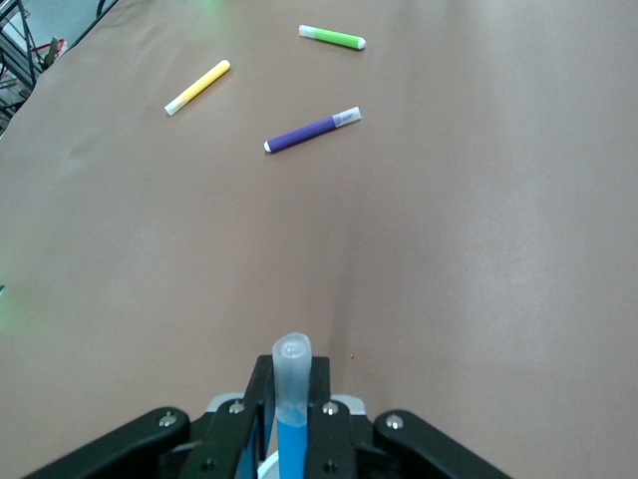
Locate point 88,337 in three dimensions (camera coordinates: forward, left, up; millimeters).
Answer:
(437, 266, -110)

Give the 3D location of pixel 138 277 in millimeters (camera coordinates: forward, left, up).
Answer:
(464, 221, -44)

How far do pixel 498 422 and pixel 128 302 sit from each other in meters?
0.398

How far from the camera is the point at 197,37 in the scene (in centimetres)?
73.4

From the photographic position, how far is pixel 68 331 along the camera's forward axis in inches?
17.67

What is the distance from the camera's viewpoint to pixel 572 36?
1.557ft

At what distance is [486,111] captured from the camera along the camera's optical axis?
450 mm

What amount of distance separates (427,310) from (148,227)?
1.204 feet

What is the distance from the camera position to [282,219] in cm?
44.9

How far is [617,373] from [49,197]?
0.738m

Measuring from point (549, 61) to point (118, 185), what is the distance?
0.601 m

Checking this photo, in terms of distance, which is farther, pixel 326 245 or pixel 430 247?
pixel 326 245

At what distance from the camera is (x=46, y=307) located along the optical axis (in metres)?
0.478

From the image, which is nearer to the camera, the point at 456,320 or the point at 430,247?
the point at 456,320

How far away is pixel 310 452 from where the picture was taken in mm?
93

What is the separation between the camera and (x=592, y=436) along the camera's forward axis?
27.2 centimetres

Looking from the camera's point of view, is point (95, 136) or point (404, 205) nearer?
point (404, 205)
